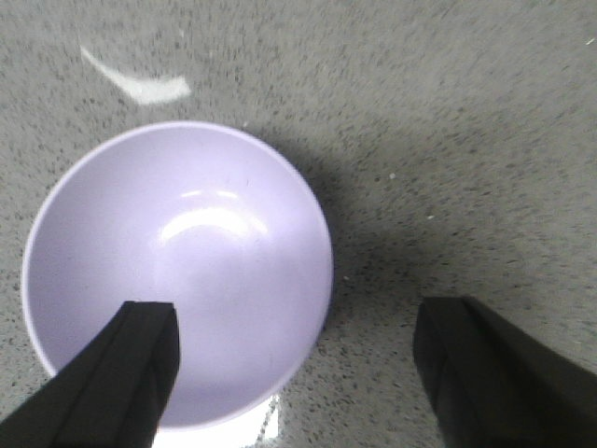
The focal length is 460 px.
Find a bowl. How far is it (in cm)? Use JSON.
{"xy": [178, 253], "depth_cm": 25.0}
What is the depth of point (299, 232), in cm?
22.6
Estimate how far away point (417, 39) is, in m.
0.287
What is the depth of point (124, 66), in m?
0.286
